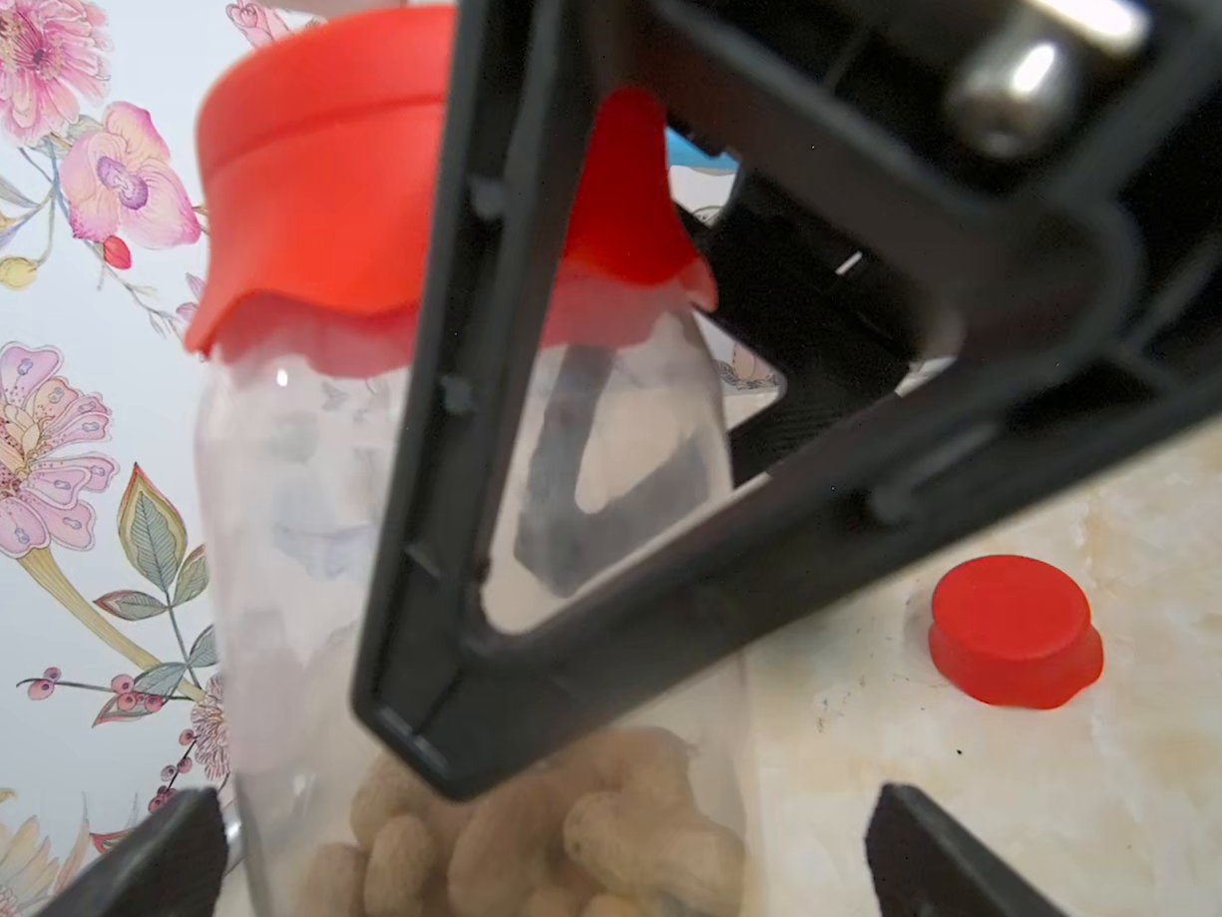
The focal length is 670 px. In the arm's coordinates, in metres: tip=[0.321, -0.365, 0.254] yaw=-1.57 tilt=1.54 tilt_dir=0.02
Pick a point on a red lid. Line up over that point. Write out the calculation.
Red lid: pixel (1014, 640)
Spot straight below the gripper: (550, 827)
Error right in the image ≈ 0.144 m
Error up in the image ≈ 0.177 m
Image right, in the arm's axes = (cos(yaw), sin(yaw)) = (cos(-1.57), sin(-1.57)) = (0.001, -1.000)
Image up, in the arm's axes = (-sin(yaw), cos(yaw)) = (1.000, 0.001)
Move = error right × image right + error up × image up = 0.144 × (0.001, -1.000) + 0.177 × (1.000, 0.001) = (0.177, -0.144) m
Goal = tip + move = (0.321, -0.365) + (0.177, -0.144) = (0.498, -0.509) m
Length of the move = √(0.177² + (-0.144)²) = 0.228 m
Lined up to begin with (within 0.02 m)? 0.228 ≥ 0.02, so no
